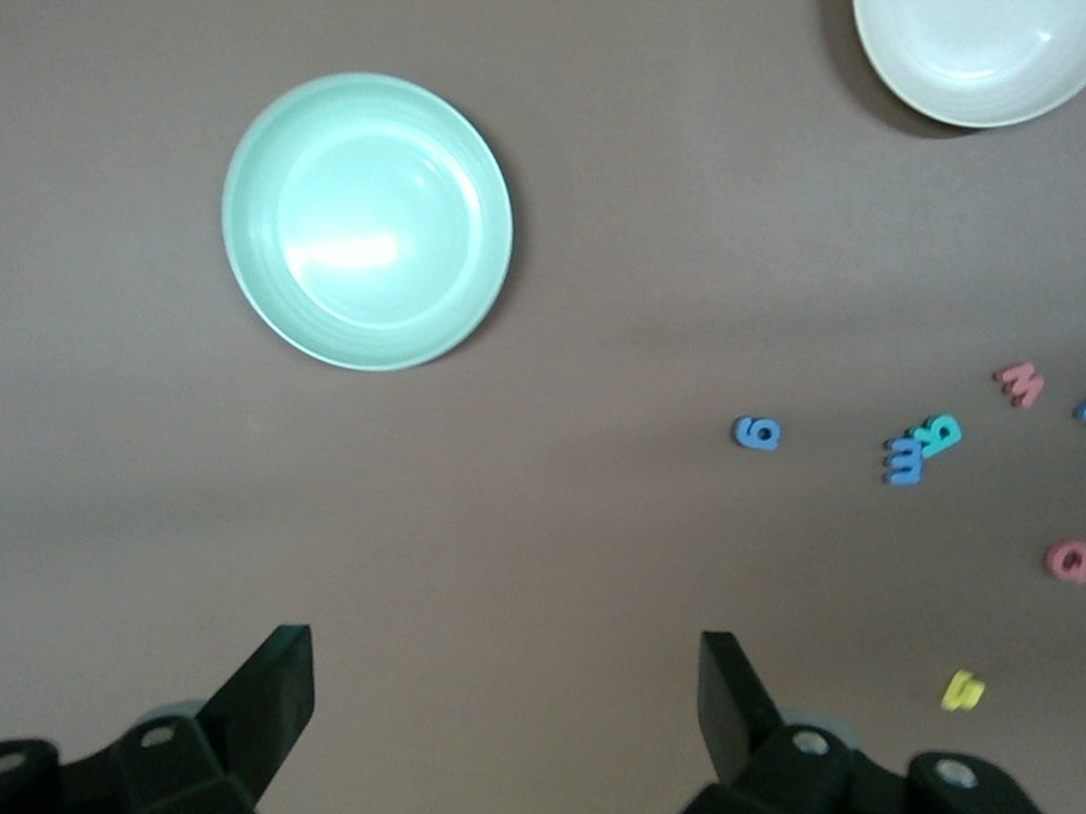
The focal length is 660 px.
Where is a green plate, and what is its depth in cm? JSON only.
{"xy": [369, 223], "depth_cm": 47.5}
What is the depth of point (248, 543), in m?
0.523
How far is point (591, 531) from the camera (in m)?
0.530
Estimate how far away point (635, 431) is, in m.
0.515
